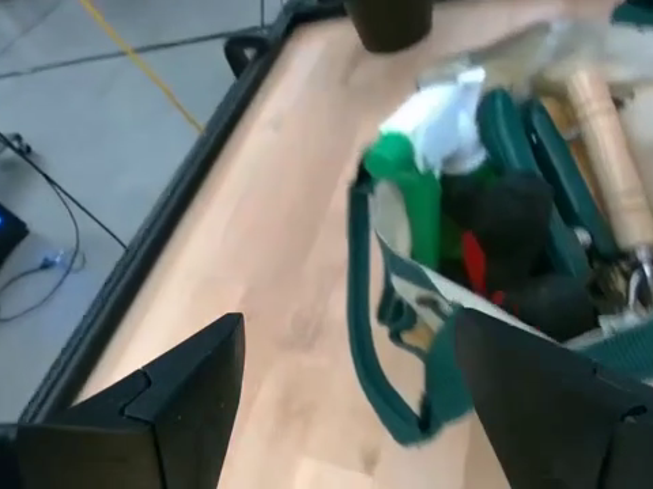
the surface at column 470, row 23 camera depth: 49.5cm
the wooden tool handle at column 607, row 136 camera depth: 20.6cm
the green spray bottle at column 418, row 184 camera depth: 18.5cm
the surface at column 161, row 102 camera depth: 251.4cm
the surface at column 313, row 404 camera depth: 28.9cm
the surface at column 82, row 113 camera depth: 278.2cm
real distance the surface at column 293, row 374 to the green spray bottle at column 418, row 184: 17.8cm
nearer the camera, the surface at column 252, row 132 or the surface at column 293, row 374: the surface at column 293, row 374
